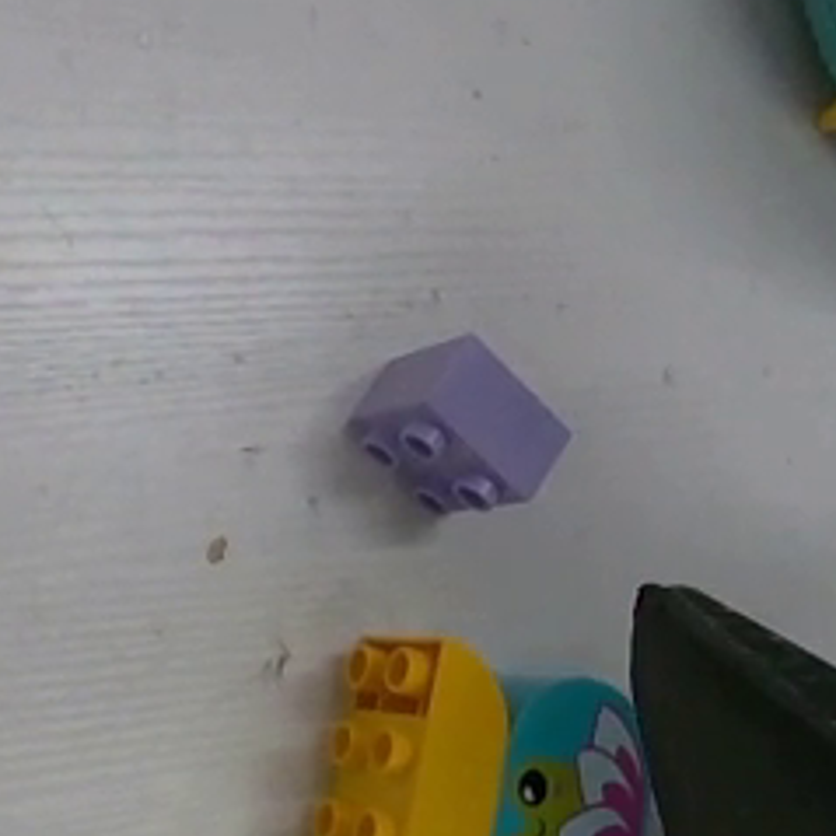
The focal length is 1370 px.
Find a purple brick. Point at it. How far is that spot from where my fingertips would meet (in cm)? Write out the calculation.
Where the fingertips would meet: at (214, 617), depth: about 14.9 cm
Purple brick: at (456, 428), depth: about 27.4 cm
Ahead = object depth - fingertip depth = 27.4 - 14.9 = 12.5 cm
Right of the fingertips: about 4.3 cm
Down from the fingertips: about -2.4 cm
Total distance = sqrt(ahead^2 + right^2 + down^2) = sqrt(12.5^2 + 4.3^2 + (-2.4)^2) = 13.4 cm
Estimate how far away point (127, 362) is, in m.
0.278
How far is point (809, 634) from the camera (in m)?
0.351
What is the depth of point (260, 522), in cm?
28.7
